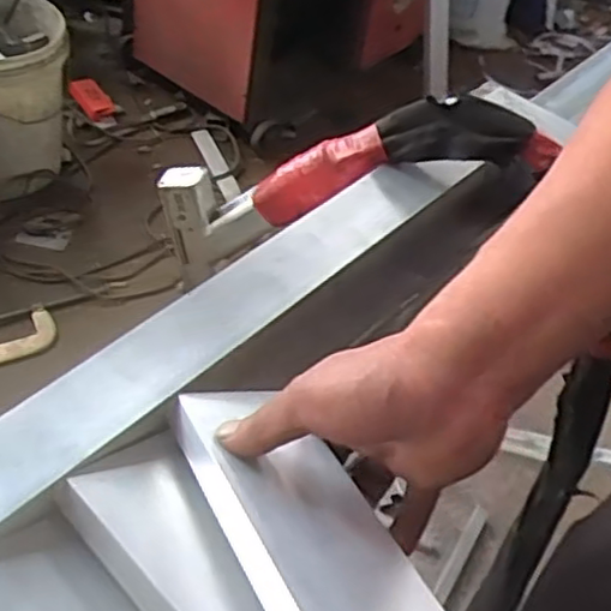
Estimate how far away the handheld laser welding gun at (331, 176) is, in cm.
63.8
